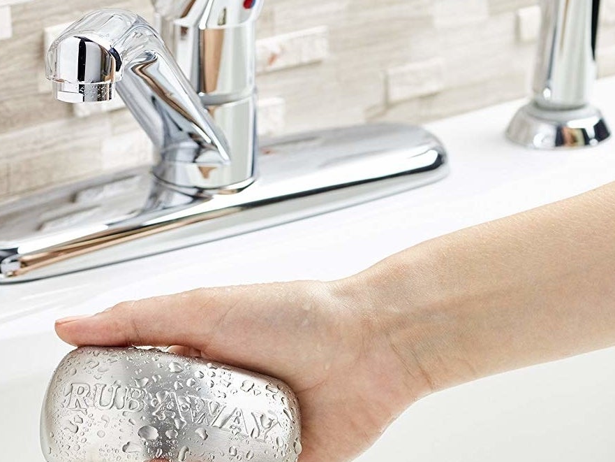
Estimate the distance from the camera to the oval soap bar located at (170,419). 72 centimeters
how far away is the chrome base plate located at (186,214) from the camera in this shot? 88 centimeters
